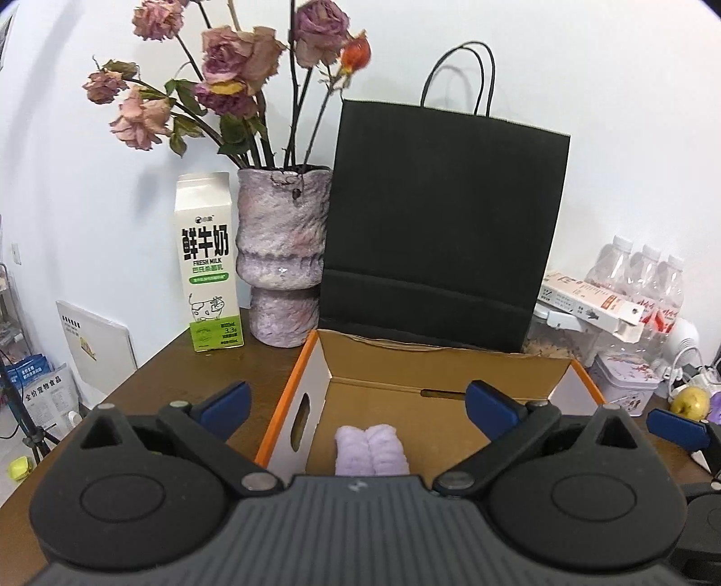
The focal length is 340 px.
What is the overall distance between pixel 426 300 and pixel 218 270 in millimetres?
254

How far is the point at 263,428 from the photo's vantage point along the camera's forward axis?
0.319 m

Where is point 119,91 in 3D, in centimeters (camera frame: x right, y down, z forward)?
(-33.6, -29.5, 31.2)

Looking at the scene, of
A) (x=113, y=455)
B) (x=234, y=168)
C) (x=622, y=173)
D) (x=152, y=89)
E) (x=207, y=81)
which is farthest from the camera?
(x=234, y=168)

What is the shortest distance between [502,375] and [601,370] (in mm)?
162

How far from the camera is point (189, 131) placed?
318mm

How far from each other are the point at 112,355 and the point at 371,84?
92.3 cm

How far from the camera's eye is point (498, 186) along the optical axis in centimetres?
31.2

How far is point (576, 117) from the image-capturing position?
0.341 meters

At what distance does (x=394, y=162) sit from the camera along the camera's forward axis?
33.4cm

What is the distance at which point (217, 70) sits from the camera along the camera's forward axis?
232mm

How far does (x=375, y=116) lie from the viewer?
0.321m

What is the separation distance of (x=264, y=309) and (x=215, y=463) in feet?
1.266

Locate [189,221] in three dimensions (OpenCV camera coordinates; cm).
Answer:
(-19.9, -9.4, 35.2)

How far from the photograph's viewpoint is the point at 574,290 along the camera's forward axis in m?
0.357

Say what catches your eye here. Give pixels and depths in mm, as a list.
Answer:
- black paper bag (442, 225): 345 mm
- milk carton (209, 266): 384 mm
- folded lilac towel (371, 450): 255 mm

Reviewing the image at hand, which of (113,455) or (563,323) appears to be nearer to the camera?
(113,455)

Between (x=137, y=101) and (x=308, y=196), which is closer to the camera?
(x=137, y=101)
